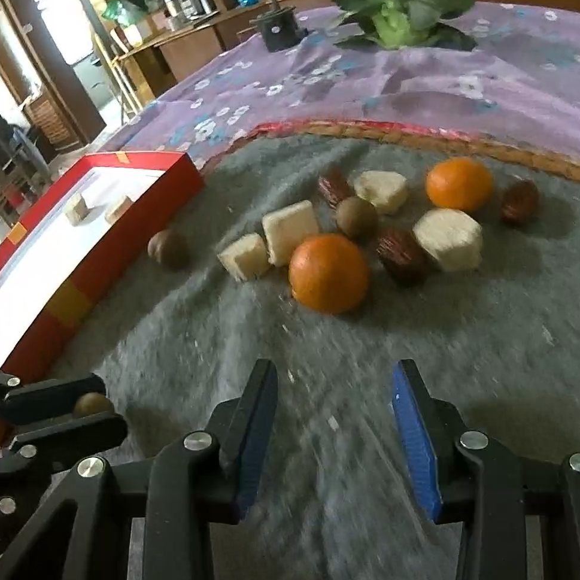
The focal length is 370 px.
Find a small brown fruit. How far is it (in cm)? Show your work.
Pixel: (356, 218)
Edge pixels: (336, 217), (377, 217)
Size in the image = 377 - 336 = 41 px
Real size: about 2.1 cm
Distance from the camera = focal length * real size / size in the image = 370 * 2.1 / 41 = 19.0 cm
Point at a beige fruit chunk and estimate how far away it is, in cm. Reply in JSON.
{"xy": [446, 234], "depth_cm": 15.9}
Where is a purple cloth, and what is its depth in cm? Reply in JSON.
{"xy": [522, 85], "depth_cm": 22.8}
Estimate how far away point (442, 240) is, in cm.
15.7
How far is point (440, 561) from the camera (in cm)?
9.5
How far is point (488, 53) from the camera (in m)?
0.29
